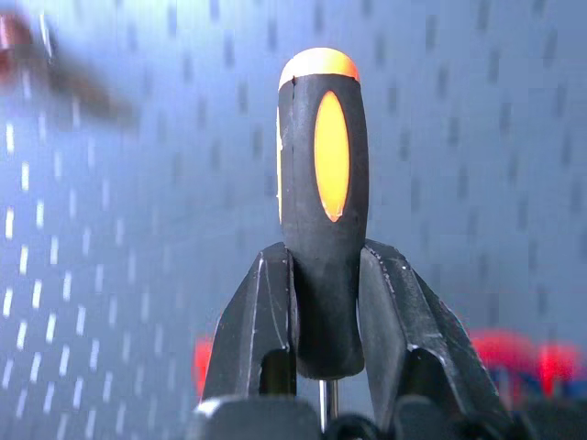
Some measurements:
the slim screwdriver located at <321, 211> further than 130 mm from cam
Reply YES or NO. NO
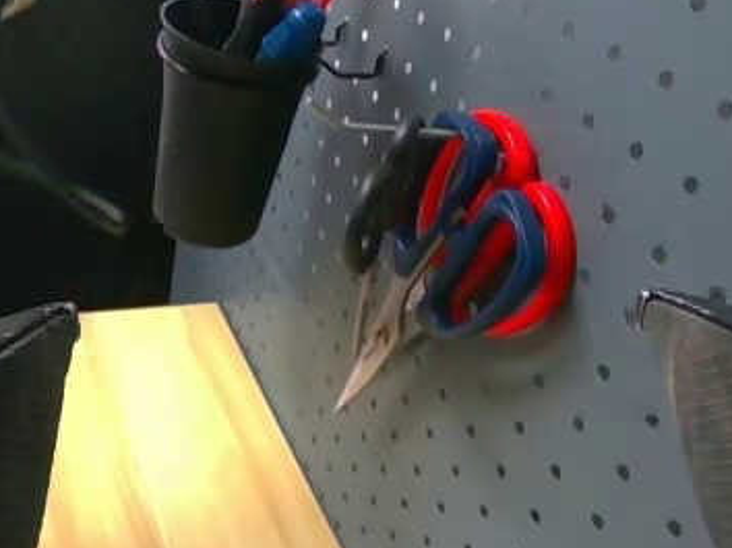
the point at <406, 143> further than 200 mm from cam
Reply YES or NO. YES
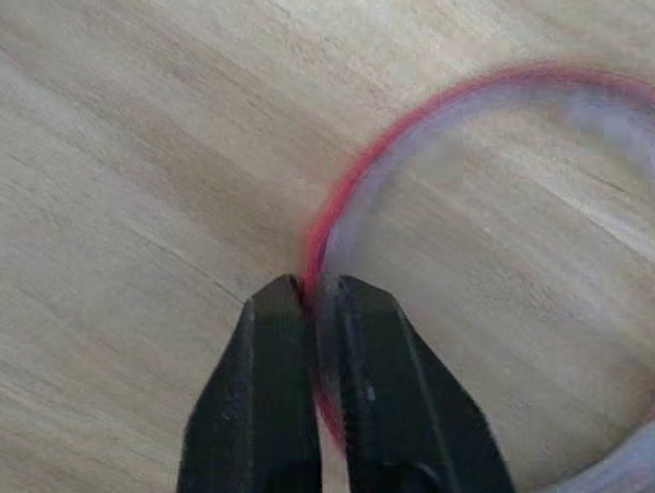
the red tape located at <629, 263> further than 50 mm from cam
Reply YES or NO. YES
